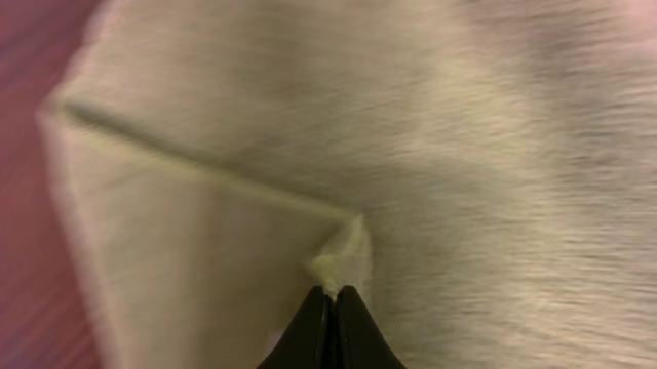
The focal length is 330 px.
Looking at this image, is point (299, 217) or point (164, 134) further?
point (164, 134)

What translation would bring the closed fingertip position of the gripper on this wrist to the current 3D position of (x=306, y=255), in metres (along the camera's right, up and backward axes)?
(-0.007, 0.009, -0.019)

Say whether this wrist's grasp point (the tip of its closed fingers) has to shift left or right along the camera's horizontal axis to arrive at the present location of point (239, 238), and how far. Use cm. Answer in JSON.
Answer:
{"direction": "left", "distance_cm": 3.2}

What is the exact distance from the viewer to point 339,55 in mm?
131

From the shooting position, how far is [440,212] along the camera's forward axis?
0.11 m

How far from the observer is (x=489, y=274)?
4.23 inches

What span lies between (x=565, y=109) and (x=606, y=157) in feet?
0.07

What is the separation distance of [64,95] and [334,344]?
0.17 m

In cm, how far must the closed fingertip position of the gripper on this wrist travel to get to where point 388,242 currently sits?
3.1

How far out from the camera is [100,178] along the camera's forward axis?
0.451 ft

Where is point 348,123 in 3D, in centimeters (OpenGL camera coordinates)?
(0.7, 2.3, -12.5)

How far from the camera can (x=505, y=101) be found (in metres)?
0.12

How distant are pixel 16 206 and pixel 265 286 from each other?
122 mm

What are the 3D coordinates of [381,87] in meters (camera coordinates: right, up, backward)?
(0.019, 0.037, -0.126)

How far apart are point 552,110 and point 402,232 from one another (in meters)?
0.07

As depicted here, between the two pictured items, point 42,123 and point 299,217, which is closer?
point 299,217

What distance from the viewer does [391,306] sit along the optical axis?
0.11 m

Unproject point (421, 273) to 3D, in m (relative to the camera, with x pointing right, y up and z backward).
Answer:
(0.030, -0.029, -0.109)

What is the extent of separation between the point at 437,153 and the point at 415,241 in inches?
1.26

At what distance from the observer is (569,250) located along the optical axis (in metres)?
0.10

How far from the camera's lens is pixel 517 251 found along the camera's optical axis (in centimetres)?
10.7

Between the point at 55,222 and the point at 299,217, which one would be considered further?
the point at 55,222

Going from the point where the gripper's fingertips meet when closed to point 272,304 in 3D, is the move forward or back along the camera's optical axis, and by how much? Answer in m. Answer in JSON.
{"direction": "forward", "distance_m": 0.020}

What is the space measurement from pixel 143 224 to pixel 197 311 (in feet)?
0.13

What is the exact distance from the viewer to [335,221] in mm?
114
